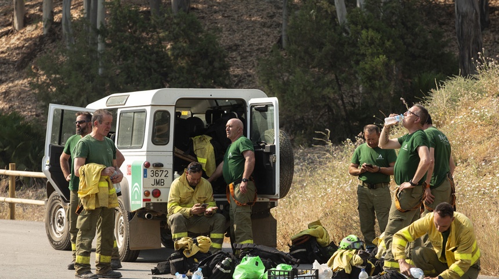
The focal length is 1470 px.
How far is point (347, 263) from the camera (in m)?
15.406
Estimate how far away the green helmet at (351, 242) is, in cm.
1575.0
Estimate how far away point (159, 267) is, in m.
16.906
